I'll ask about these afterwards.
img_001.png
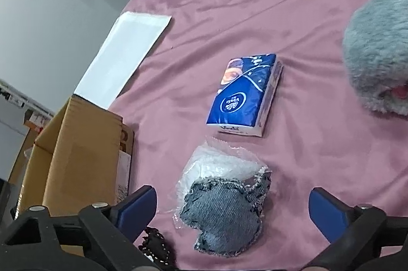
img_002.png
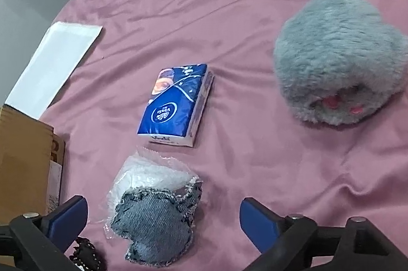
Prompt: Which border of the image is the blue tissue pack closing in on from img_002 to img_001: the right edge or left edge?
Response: right edge

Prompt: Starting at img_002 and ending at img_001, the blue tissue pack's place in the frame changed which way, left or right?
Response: right

